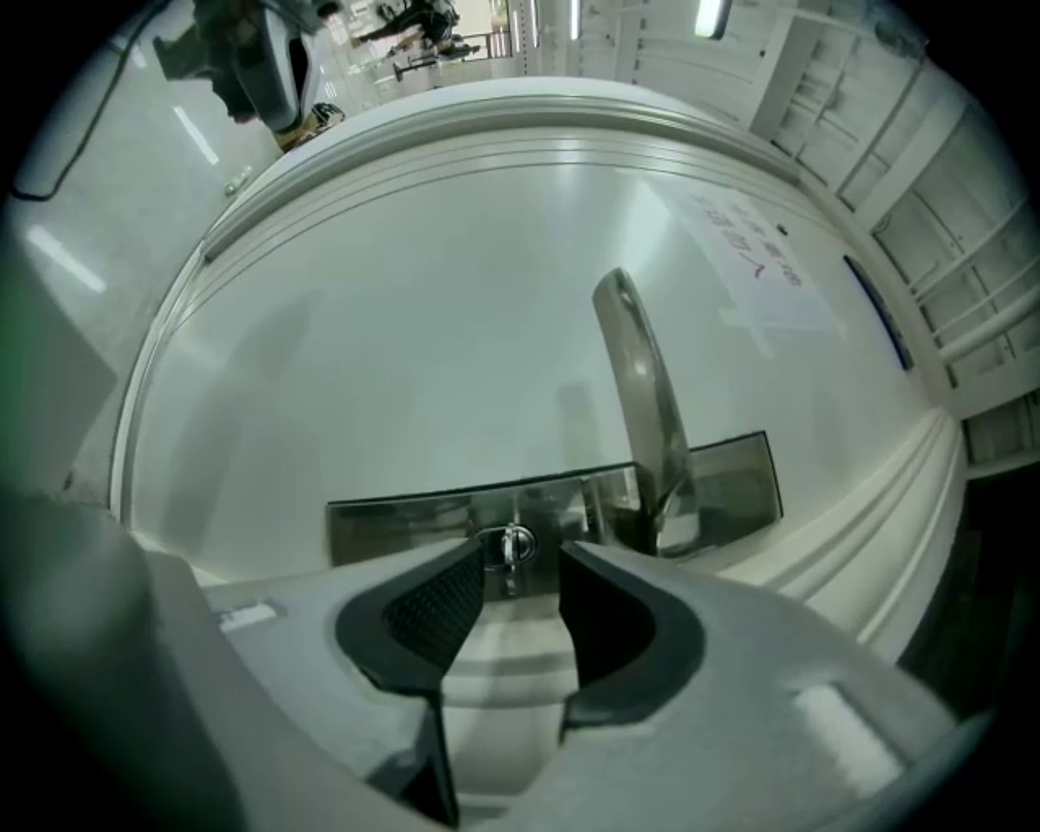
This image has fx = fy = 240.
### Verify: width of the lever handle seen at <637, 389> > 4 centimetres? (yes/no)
No.

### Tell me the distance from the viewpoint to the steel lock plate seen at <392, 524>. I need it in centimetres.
13.5 centimetres.

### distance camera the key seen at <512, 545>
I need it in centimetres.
12.5 centimetres.

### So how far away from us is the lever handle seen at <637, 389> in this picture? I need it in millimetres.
96 millimetres.

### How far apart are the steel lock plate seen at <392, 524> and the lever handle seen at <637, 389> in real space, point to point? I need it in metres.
0.156 metres.

